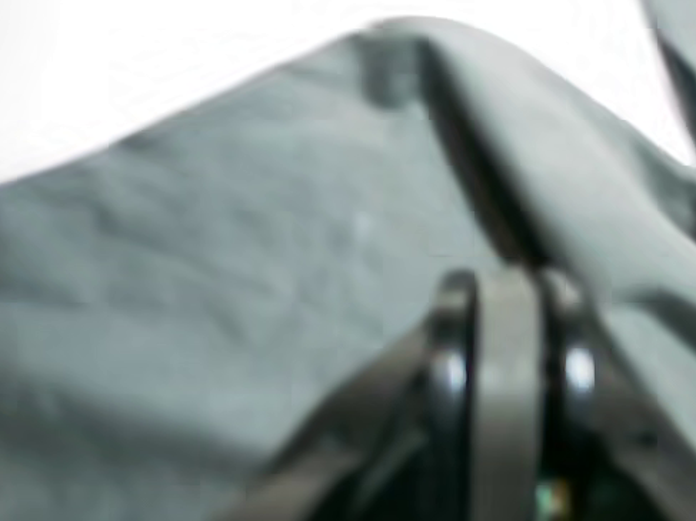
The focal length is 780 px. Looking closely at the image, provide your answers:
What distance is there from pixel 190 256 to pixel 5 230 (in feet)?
0.142

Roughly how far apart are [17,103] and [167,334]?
2.66 inches

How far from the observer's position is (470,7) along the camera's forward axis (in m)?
0.193

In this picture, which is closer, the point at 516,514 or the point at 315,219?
the point at 516,514

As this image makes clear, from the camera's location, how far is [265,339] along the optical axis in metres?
0.183

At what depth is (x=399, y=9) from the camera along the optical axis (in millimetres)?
196

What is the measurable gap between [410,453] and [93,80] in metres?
0.149

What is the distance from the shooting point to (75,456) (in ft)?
0.602

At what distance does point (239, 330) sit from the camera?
0.184 meters

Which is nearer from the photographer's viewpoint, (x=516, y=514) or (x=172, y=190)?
(x=516, y=514)

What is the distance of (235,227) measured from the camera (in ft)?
0.621

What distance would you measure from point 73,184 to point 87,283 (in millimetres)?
24

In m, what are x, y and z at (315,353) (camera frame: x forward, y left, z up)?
(0.181, 0.007, -0.021)

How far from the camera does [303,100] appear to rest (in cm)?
19.3

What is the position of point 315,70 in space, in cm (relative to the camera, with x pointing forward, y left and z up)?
(19.5, 0.6, 4.4)

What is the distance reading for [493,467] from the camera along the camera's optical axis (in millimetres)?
93

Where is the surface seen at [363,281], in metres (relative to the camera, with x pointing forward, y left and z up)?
(0.182, -0.004, -0.005)

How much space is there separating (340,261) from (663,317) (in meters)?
0.076

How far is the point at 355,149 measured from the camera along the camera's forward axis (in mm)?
188

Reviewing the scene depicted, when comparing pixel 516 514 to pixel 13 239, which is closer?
pixel 516 514

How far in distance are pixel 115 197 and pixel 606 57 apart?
0.119 m
